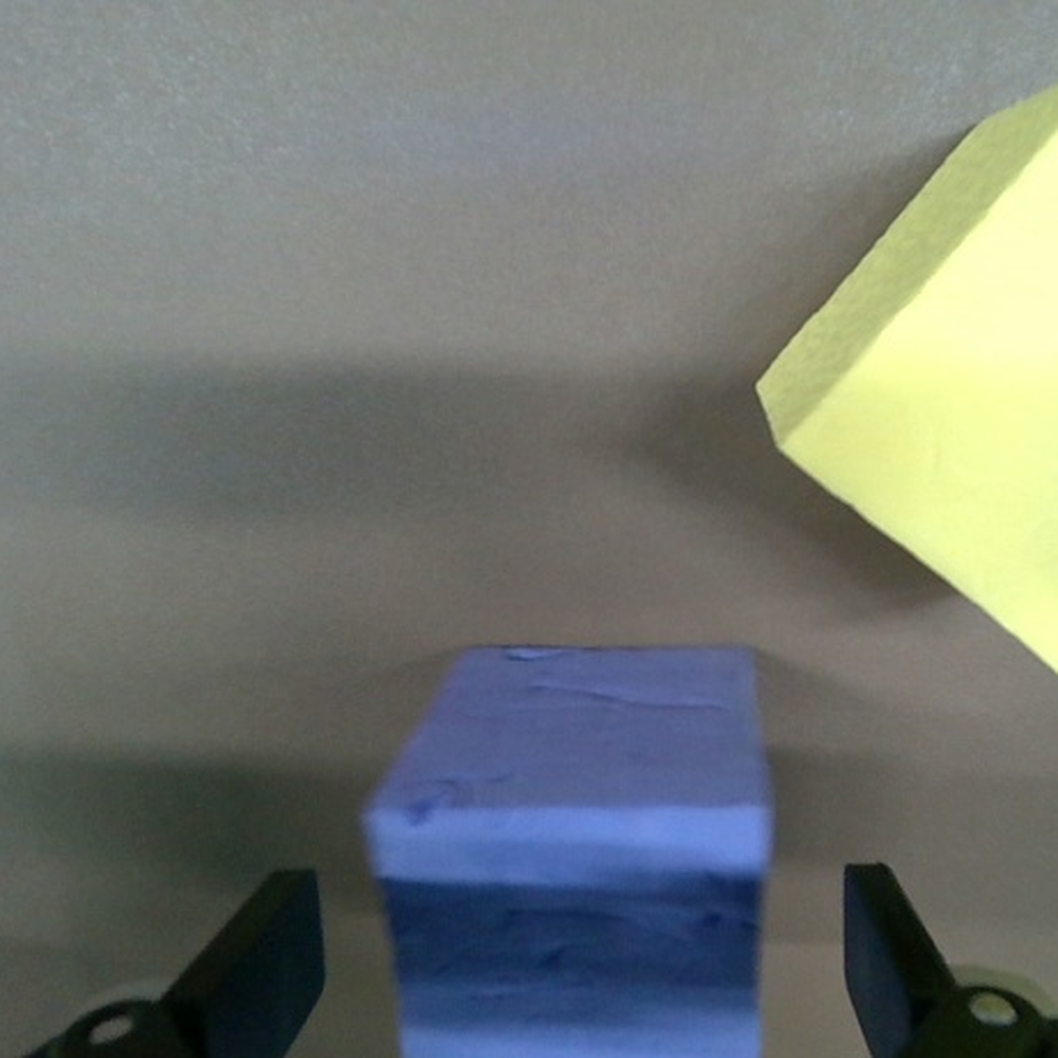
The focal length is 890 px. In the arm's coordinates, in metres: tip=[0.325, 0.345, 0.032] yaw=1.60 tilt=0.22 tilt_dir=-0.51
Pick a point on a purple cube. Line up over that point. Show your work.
Purple cube: pixel (572, 898)
Where the gripper would land: (585, 877)
Gap right in the image: about 0.004 m
Gap up in the image: about 0.019 m, after correcting for the viewing angle (in raw pixels, the point is below the landing spot)
Image right, in the arm's axes = (cos(yaw), sin(yaw)) = (cos(1.60), sin(1.60)) = (-0.029, 1.000)
Image up, in the arm's axes = (-sin(yaw), cos(yaw)) = (-1.000, -0.029)
Move = gap right * image right + gap up * image up = 0.004 * (-0.029, 1.000) + 0.019 * (-1.000, -0.029) = (-0.019, 0.003) m
New position = tip + move = (0.325, 0.345) + (-0.019, 0.003) = (0.306, 0.348) m
Length of the move = sqrt((-0.019)^2 + 0.003^2) = 0.019 m
Lined up before moving (within 0.02 m)? 0.019 < 0.02, so yes
